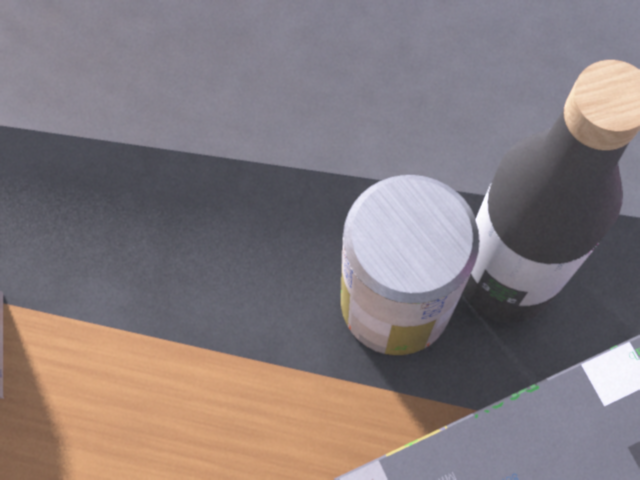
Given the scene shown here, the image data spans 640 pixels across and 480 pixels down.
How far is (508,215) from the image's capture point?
44.0 cm

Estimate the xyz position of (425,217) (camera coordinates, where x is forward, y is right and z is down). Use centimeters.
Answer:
(46.0, 5.1, -1.1)

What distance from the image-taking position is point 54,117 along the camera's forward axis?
1.159 m

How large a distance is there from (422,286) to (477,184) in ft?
2.349

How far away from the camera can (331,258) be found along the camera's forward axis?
58.2 centimetres

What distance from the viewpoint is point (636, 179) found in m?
1.063

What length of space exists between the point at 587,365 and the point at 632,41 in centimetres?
54.8

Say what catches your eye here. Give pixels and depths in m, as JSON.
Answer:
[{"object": "can", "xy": [405, 262], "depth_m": 0.453}]

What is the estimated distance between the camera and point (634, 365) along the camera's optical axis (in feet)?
1.107

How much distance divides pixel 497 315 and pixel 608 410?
0.225m

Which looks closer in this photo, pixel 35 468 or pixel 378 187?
pixel 378 187

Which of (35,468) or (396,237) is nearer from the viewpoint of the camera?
(396,237)

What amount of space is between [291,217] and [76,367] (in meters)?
0.157

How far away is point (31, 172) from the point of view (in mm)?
603

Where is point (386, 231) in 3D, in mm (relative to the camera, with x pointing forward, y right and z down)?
(458, 32, -4)

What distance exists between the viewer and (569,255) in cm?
44.8

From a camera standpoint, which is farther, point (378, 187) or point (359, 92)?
point (359, 92)

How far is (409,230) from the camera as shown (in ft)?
1.503
